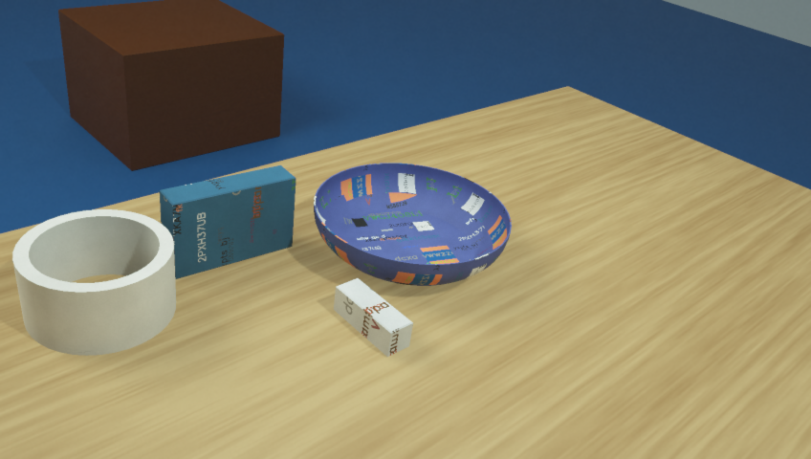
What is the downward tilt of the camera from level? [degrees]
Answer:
31
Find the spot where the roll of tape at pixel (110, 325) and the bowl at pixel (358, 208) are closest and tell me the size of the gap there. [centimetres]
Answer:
10.7
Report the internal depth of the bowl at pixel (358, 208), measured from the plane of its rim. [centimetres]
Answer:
3.3
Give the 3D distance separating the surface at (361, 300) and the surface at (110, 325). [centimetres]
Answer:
15.7
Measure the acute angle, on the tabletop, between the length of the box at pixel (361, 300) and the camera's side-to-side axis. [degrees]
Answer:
48
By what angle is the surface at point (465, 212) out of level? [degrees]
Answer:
44
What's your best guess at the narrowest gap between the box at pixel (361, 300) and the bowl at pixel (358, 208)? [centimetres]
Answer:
1.0
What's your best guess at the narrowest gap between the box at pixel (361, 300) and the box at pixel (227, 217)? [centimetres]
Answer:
8.1
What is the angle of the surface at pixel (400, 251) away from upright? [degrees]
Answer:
90
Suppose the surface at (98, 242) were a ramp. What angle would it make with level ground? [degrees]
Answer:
90
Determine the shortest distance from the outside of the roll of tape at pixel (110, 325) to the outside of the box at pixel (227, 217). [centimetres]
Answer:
0.7
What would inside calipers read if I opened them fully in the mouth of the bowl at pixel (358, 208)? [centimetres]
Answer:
15.2
